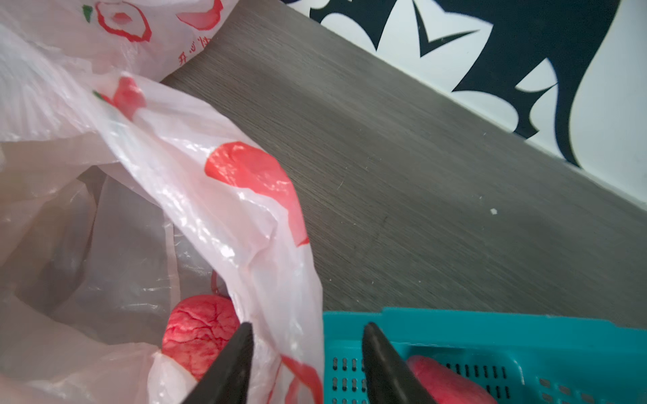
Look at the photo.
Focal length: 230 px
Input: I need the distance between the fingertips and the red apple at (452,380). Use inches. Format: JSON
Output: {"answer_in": 5.8}
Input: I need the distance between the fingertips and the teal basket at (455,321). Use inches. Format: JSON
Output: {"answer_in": 3.6}
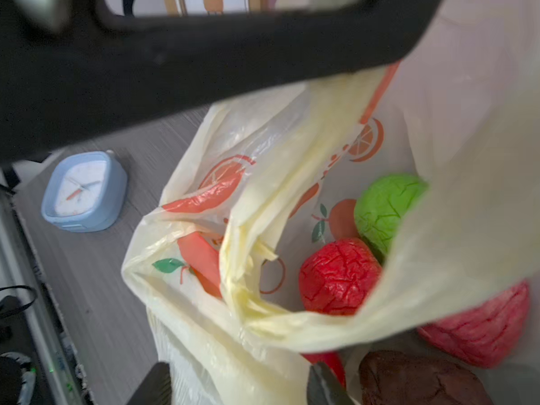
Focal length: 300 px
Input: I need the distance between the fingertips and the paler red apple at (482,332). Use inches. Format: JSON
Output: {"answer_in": 6.6}
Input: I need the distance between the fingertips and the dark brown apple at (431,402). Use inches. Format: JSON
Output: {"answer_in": 5.1}
